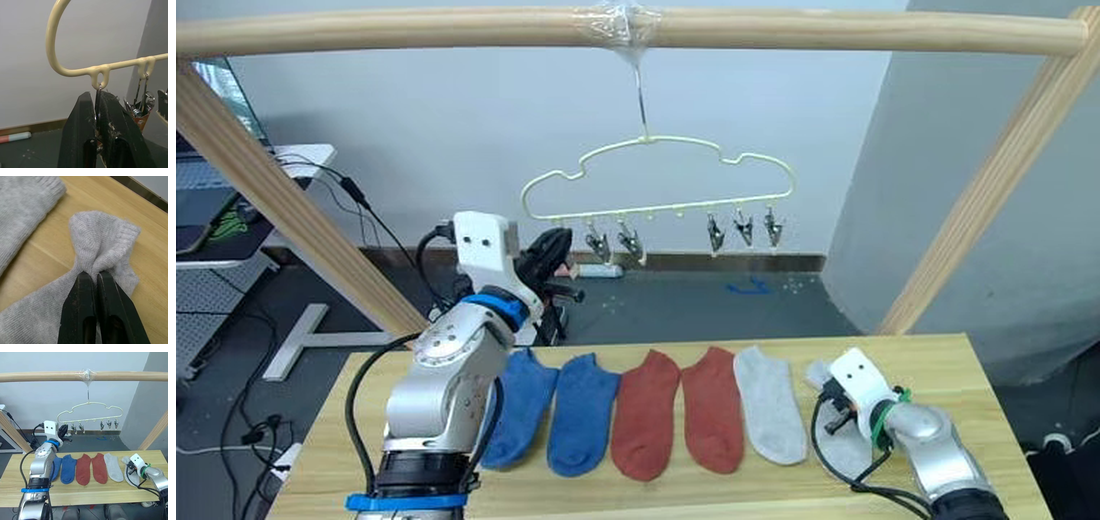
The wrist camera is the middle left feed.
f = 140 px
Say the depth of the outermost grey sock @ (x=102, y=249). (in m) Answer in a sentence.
The distance from the camera to the outermost grey sock @ (x=102, y=249) is 0.10 meters.

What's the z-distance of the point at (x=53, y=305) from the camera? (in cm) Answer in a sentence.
Relative to the camera, the point at (x=53, y=305) sits at a depth of 9 centimeters.

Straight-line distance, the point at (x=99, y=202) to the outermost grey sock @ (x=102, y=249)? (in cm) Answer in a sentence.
The direct distance between the point at (x=99, y=202) and the outermost grey sock @ (x=102, y=249) works out to 8 centimeters.

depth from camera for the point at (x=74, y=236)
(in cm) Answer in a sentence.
The camera is separated from the point at (x=74, y=236) by 10 centimeters.

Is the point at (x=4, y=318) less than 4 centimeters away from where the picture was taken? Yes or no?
no

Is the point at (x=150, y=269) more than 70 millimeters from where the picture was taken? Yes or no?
yes

